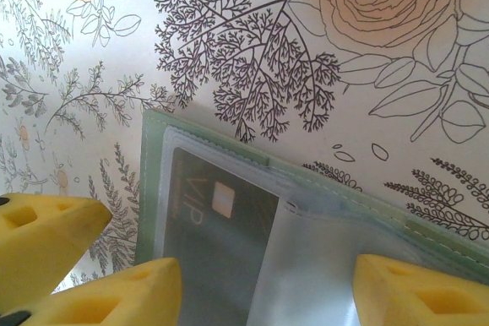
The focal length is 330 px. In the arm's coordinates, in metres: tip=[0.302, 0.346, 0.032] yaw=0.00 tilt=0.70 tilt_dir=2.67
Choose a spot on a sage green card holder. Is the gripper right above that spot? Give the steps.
Sage green card holder: at (267, 235)
Spot straight below the gripper: (292, 254)
Offset right in the image ≈ -0.009 m
Offset up in the image ≈ 0.004 m
Image right, in the arm's axes = (cos(yaw), sin(yaw)) = (cos(0.00), sin(0.00)) = (1.000, 0.000)
Image up, in the arm's axes = (-sin(yaw), cos(yaw)) = (0.000, 1.000)
Move = offset right × image right + offset up × image up = -0.009 × (1.000, 0.000) + 0.004 × (0.000, 1.000) = (-0.009, 0.004) m
New position = tip + move = (0.302, 0.346) + (-0.009, 0.004) = (0.293, 0.350) m
Length of the move = √((-0.009)² + 0.004²) = 0.010 m
Lined up (within 0.02 m)? 0.010 < 0.02, so yes
